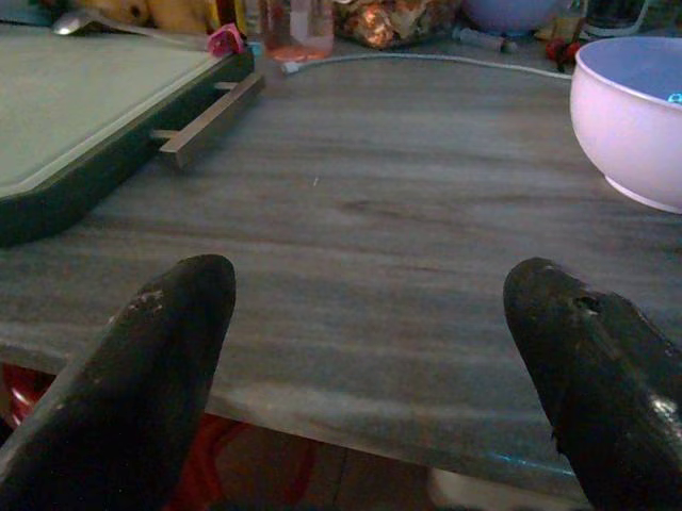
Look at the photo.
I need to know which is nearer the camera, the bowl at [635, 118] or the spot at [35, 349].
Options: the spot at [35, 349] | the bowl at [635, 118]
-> the spot at [35, 349]
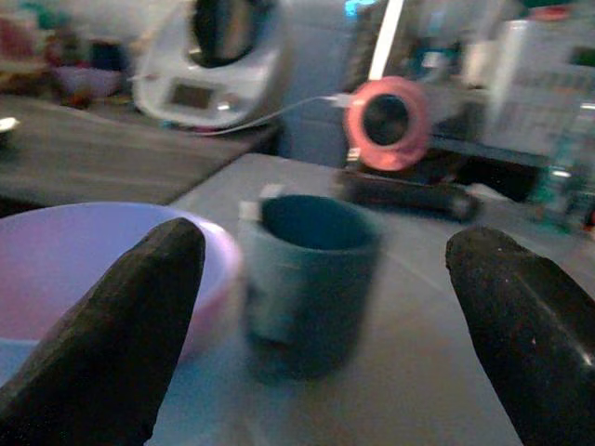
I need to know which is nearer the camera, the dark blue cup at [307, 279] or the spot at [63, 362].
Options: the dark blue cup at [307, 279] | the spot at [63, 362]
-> the spot at [63, 362]
